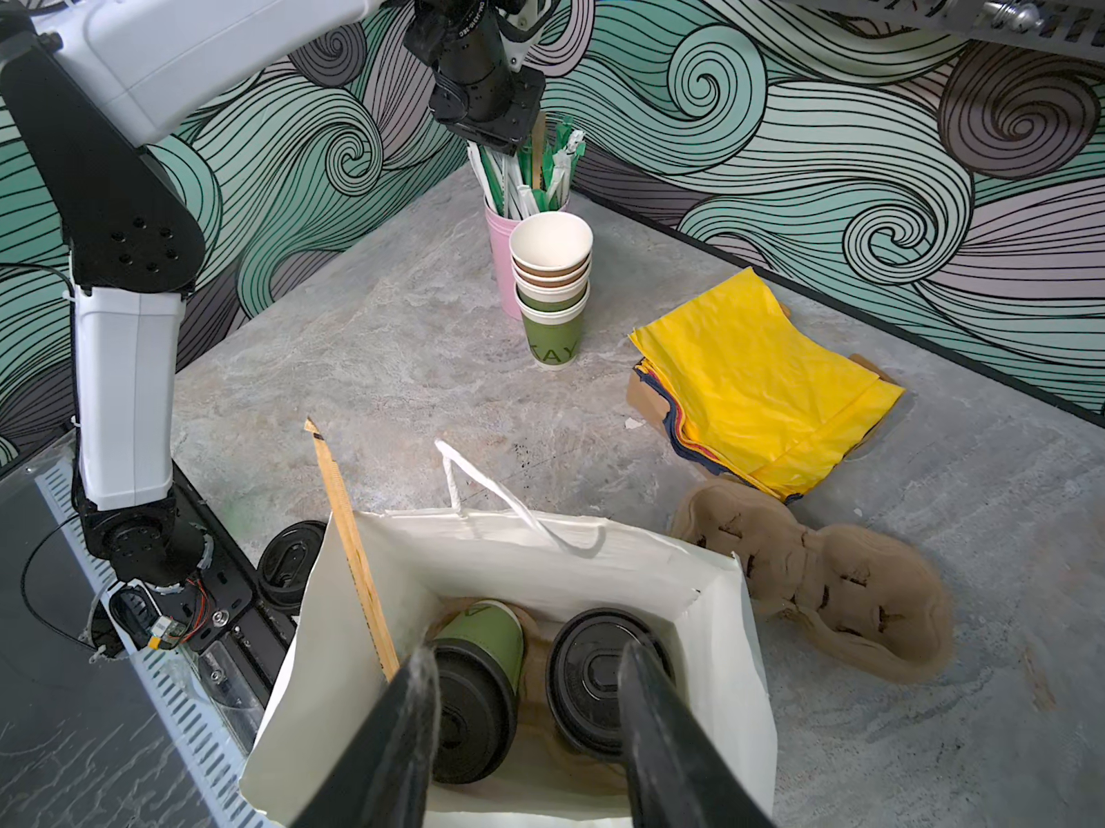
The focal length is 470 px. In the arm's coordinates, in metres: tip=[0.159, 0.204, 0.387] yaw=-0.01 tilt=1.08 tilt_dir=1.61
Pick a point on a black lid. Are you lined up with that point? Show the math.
Black lid: pixel (600, 631)
Where the gripper would land if lowered vertically: (550, 738)
Error right in the image ≈ 0.039 m
Error up in the image ≈ 0.059 m
Image right, in the arm's axes = (cos(yaw), sin(yaw)) = (cos(-0.01), sin(-0.01)) = (1.000, -0.010)
Image up, in the arm's axes = (-sin(yaw), cos(yaw)) = (0.010, 1.000)
Move = error right × image right + error up × image up = 0.039 × (1.000, -0.010) + 0.059 × (0.010, 1.000) = (0.040, 0.059) m
Target = tip + move = (0.159, 0.204) + (0.040, 0.059) = (0.199, 0.263) m
Distance to move = √(0.040² + 0.059²) = 0.071 m
Lined up (within 0.02 m)? 0.071 ≥ 0.02, so no
